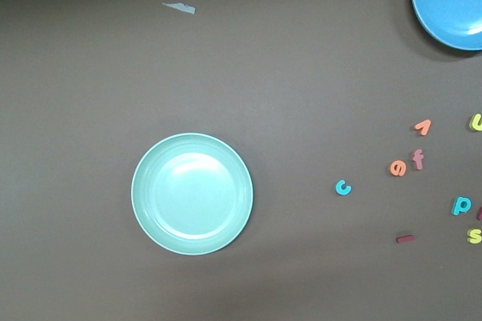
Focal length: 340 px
(1) how wide would u say the pale mint-green round plate is
Give it in metres. No need to be exact.
Solution: 0.20 metres
(2) What depth would a depth sensor at the camera report for the pale mint-green round plate? Give it in metres. No need to be exact.
Solution: 0.56 metres
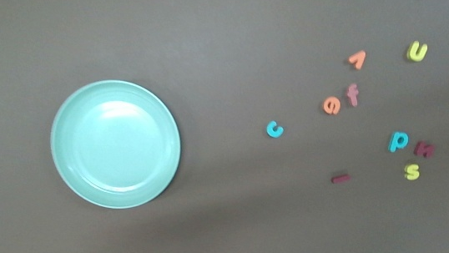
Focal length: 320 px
(3) What depth would a depth sensor at the camera report for the pale mint-green round plate? Give it in metres. No need to be exact.
Solution: 0.51 metres
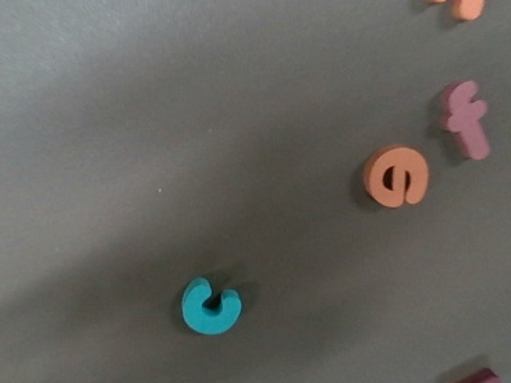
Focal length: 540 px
(4) What depth would a depth sensor at the camera report for the orange foam letter located at (400, 163)? Give it in metres. No need to be exact.
Solution: 0.22 metres
